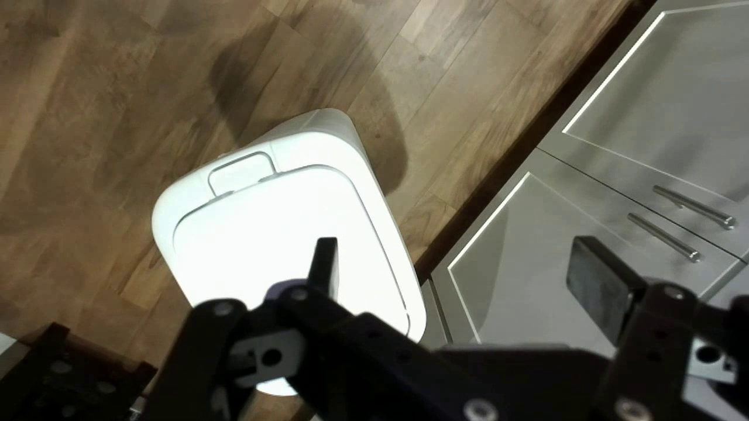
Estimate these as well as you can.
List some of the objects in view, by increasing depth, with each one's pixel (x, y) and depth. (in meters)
white trash can: [251, 219]; 0.569 m
gray cabinet: [664, 124]; 0.707 m
gray cabinet: [503, 282]; 0.846 m

